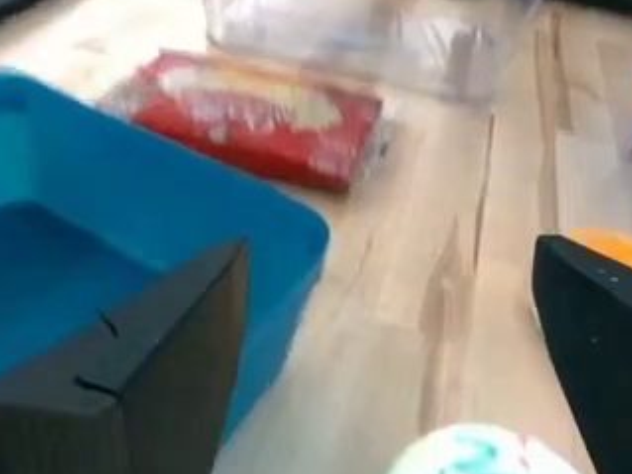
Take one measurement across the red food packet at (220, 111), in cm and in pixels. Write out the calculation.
True size ~ 15.8 cm
Edge pixels: (120, 86), (375, 151)
Size in pixels = sqrt((375 - 120)**2 + (151 - 86)**2) = 263 px
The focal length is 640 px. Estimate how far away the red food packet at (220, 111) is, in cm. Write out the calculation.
Depth = focal length * true size / size in pixels = 640 * 15.8 / 263 = 38.4 cm
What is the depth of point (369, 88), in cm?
46.7
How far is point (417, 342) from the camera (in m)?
0.285
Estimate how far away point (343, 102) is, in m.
0.412
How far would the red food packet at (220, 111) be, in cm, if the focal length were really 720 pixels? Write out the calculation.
Depth = focal length * true size / size in pixels = 720 * 15.8 / 263 = 43.3 cm
